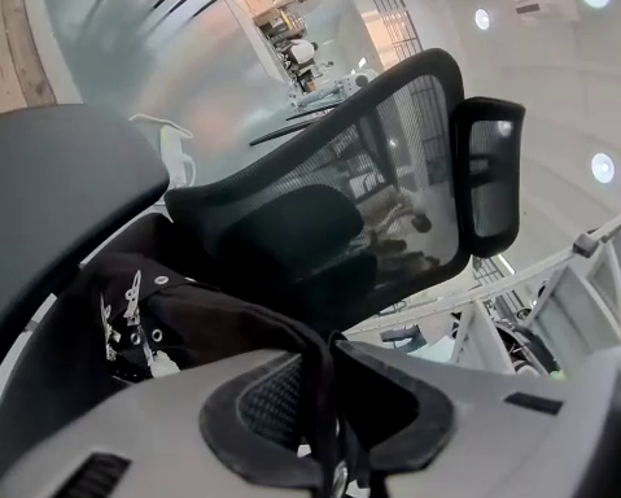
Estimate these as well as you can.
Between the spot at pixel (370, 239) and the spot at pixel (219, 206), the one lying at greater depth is the spot at pixel (370, 239).
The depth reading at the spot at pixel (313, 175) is 302 millimeters.
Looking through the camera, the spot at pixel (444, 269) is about 498 millimeters away.
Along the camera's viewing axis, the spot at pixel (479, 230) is 397 millimeters out.
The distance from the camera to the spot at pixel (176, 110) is 605 millimeters.
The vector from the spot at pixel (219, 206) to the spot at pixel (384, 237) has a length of 325 millimeters.
